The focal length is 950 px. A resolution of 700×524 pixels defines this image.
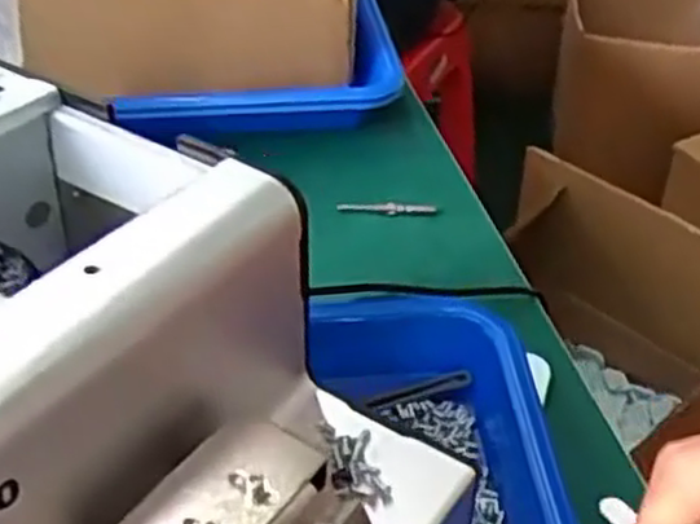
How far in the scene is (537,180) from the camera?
106.0 cm

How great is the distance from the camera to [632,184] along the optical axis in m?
1.895

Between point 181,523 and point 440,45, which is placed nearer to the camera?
point 181,523

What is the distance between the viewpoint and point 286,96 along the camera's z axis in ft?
1.661

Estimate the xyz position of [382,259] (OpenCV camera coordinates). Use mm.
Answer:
(17, -1, 488)

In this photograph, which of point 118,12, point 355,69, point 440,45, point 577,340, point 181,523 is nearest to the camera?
point 181,523

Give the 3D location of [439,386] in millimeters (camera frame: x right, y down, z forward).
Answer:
(35, 49, 375)

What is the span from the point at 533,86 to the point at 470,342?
1580 mm

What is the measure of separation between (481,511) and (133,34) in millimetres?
311

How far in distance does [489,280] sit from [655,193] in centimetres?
153.9

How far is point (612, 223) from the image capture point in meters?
1.016

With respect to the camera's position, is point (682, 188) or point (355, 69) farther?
point (682, 188)

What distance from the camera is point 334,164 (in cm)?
50.0

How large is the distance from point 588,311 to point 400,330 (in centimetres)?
73.9

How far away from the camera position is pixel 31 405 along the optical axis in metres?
0.182

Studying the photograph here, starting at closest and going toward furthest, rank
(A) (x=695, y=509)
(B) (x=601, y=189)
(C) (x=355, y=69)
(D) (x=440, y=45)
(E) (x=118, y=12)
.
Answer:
(A) (x=695, y=509)
(E) (x=118, y=12)
(C) (x=355, y=69)
(B) (x=601, y=189)
(D) (x=440, y=45)

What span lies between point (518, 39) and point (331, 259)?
145.4cm

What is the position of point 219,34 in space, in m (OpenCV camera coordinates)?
(-0.070, -0.122, 0.506)

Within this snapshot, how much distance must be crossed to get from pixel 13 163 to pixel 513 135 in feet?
5.130

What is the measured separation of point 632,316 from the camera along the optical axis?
1.030 meters

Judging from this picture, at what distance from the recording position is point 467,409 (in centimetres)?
36.8

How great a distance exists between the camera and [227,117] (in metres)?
0.509

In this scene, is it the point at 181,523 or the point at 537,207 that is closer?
the point at 181,523
